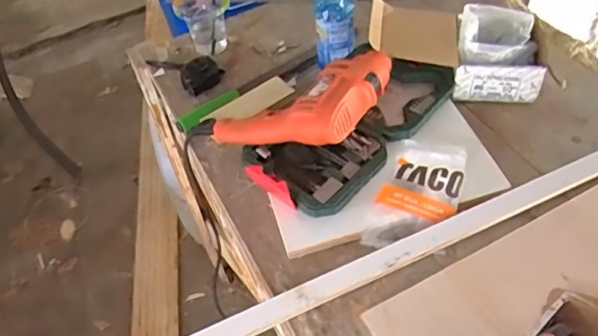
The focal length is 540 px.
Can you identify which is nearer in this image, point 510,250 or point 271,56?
point 510,250

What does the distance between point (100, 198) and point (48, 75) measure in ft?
3.05

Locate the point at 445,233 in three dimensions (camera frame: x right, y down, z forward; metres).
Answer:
(0.181, 0.081, 0.663)

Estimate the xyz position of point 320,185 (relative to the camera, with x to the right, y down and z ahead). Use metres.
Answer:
(0.028, 0.022, 0.694)

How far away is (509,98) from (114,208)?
4.341 ft

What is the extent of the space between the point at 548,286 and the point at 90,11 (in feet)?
7.52

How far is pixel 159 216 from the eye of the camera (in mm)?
1733

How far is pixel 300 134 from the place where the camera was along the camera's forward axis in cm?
71.0

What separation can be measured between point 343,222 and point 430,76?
0.28 metres

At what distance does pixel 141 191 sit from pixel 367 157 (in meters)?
1.23

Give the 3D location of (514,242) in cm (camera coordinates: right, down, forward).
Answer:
(26.3, 9.1, 65.3)

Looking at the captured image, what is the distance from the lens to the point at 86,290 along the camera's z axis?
1.60 metres

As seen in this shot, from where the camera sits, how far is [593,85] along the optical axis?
0.81m

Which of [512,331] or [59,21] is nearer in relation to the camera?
[512,331]

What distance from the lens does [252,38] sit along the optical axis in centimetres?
97.9

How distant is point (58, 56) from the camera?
236.7cm

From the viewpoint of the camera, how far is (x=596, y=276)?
0.61m

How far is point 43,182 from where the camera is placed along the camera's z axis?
1.89m

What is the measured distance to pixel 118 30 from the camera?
8.056ft

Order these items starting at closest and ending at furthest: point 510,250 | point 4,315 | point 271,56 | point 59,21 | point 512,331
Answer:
1. point 512,331
2. point 510,250
3. point 271,56
4. point 4,315
5. point 59,21

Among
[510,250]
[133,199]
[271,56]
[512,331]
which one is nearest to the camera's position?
[512,331]

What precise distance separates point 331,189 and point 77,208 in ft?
4.89

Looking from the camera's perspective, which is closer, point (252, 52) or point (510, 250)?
point (510, 250)
